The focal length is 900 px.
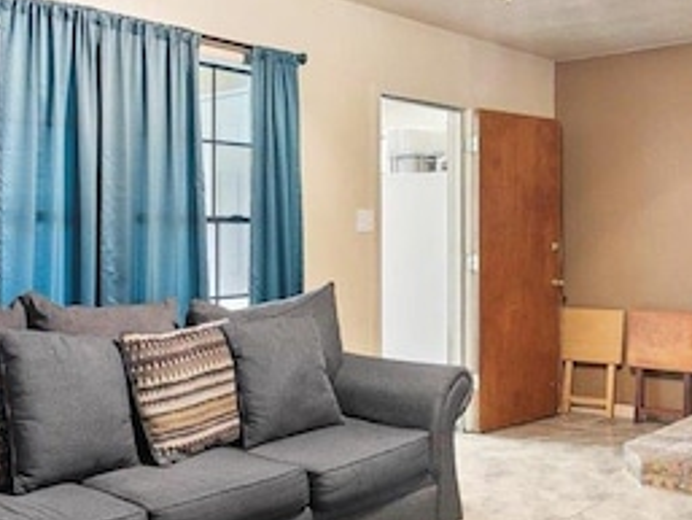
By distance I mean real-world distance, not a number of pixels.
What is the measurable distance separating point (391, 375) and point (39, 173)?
5.37 ft

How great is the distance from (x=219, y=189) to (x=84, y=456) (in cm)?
185

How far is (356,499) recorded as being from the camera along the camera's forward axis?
3.29m

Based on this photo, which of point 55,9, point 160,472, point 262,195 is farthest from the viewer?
point 262,195

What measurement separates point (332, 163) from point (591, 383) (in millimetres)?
2673

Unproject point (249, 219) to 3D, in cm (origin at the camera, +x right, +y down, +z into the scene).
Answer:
(-46, -20, 454)

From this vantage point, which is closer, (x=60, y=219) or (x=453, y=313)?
(x=60, y=219)

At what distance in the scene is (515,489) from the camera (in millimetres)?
4439

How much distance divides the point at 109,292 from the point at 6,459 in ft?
3.55

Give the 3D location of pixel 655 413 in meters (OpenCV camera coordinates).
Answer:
(2.10, 1.04, 5.89)

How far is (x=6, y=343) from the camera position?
9.75 feet

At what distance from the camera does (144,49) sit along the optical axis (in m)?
4.05

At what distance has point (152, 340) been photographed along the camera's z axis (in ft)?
10.9

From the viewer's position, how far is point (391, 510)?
3496mm

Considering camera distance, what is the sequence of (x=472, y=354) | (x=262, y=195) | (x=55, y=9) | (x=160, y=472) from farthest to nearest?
(x=472, y=354) → (x=262, y=195) → (x=55, y=9) → (x=160, y=472)

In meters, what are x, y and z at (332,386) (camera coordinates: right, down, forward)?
(-0.04, 0.54, 3.94)

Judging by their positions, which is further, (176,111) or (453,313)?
(453,313)

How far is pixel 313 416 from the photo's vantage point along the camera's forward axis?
365 centimetres

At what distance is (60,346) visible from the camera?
121 inches

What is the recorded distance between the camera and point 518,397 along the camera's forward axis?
19.4 feet

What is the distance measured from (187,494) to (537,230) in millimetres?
3791

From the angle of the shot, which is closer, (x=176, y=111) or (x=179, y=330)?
(x=179, y=330)

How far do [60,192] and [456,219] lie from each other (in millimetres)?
2734
